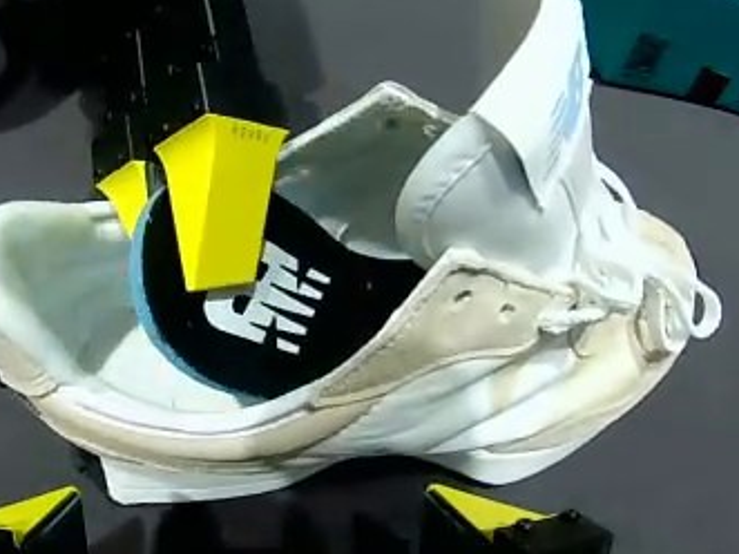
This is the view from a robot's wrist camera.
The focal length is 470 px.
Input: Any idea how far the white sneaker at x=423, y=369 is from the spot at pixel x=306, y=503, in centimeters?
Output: 9.9 cm
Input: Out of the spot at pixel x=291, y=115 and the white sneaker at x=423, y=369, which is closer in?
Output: the white sneaker at x=423, y=369
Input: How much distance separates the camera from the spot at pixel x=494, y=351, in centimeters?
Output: 11.1 cm
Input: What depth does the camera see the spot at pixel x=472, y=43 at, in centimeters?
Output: 34.9 cm
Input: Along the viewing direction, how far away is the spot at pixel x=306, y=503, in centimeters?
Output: 16.8 cm
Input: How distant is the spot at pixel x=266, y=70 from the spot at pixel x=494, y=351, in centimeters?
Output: 26.4 cm
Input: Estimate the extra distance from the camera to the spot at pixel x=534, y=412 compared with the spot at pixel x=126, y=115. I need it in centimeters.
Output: 3.9 cm
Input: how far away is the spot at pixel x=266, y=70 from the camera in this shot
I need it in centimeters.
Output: 29.9 cm
